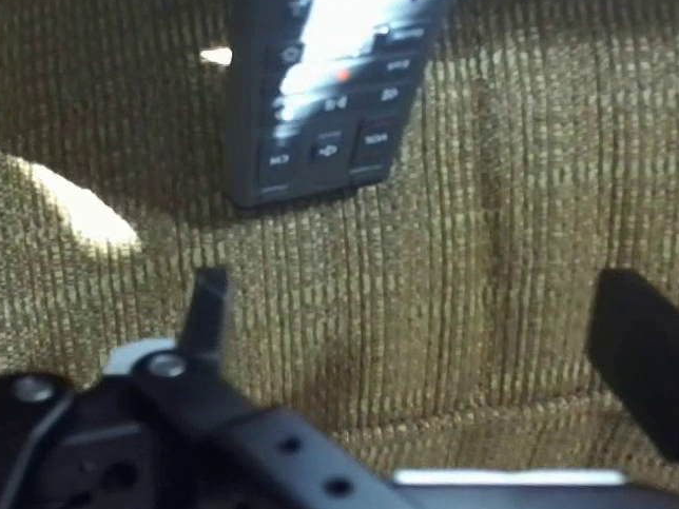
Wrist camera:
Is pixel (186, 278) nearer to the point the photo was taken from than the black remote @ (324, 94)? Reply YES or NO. NO
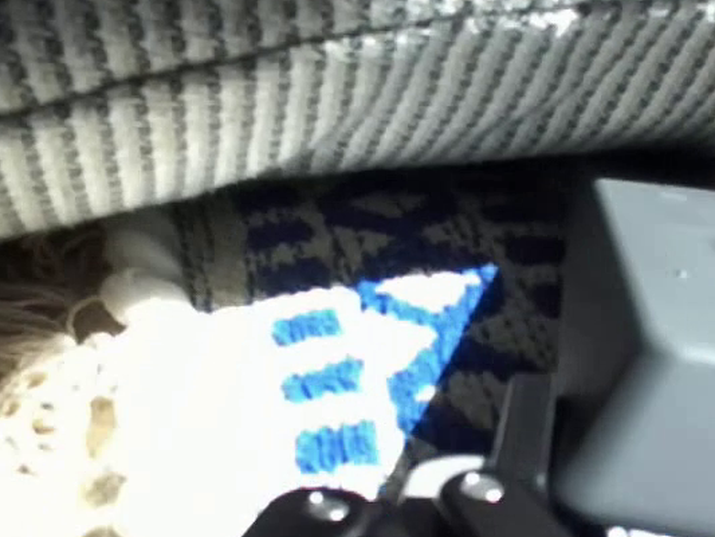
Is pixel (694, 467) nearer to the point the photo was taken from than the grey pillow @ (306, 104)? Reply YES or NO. YES
